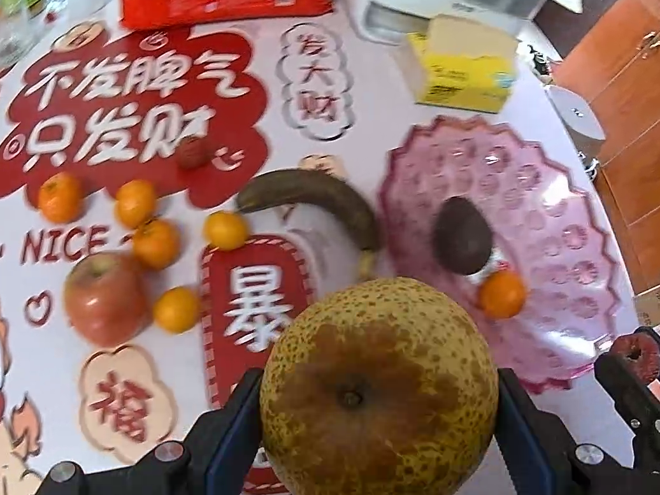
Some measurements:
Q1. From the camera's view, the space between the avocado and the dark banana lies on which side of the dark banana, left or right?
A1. Right

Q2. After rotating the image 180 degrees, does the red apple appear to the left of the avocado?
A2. No

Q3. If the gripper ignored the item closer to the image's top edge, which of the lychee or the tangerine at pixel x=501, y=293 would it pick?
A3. The tangerine

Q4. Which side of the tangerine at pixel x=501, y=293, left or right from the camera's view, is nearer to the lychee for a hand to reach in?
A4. Left

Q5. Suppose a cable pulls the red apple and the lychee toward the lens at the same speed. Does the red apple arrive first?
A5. Yes

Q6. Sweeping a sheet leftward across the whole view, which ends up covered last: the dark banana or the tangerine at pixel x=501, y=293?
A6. The dark banana

